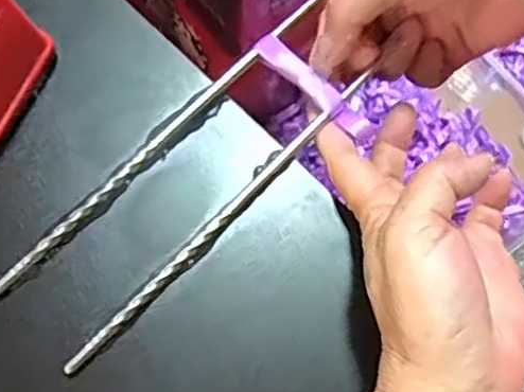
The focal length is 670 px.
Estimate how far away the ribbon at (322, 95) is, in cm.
32.2
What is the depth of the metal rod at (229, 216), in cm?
31.2
